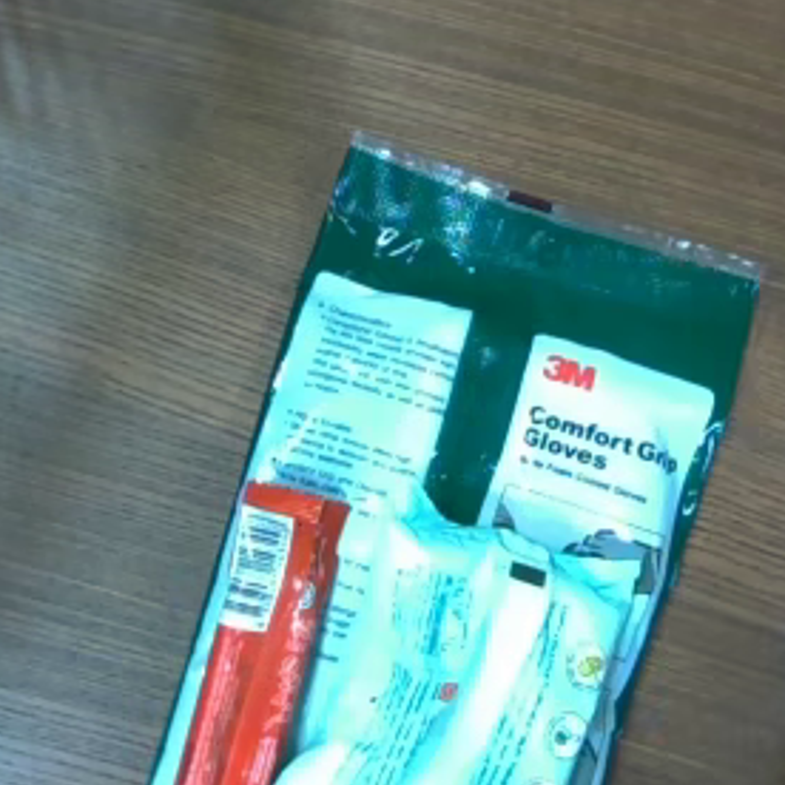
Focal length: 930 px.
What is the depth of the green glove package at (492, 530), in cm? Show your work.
Real size ≈ 13.5 cm
Edges: (255, 455), (669, 587)
Apparent size = √((669 - 255)² + (587 - 455)²) = 435 px
Distance = focal length · real size / apparent size = 930 · 13.5 / 435 = 28.9 cm
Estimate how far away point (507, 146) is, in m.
0.313
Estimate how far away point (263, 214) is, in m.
0.306
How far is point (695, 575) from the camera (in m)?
0.289
